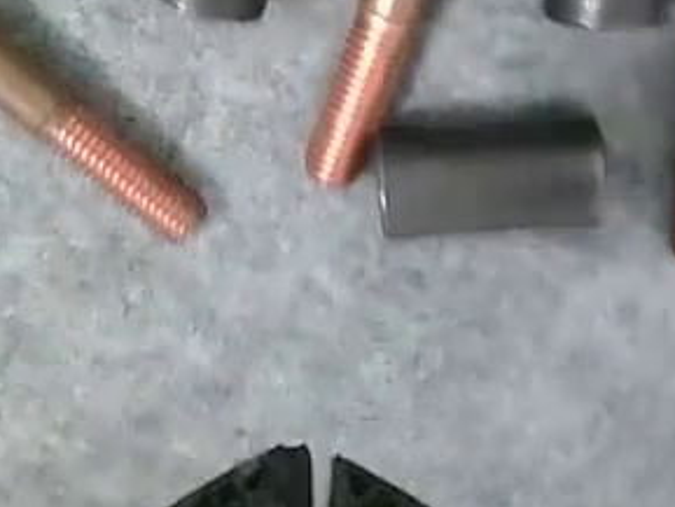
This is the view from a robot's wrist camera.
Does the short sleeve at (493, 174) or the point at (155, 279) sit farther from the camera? The farther one is the point at (155, 279).
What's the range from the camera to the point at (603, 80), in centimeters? I'd estimate 16.8 centimeters.
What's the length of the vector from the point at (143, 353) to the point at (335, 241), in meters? Looks like 0.043 meters.
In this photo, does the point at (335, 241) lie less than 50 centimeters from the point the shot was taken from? yes
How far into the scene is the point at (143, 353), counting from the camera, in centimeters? The camera is 19.7 centimeters from the point at (143, 353).
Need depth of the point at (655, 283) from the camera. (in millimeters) 182 millimeters or so.
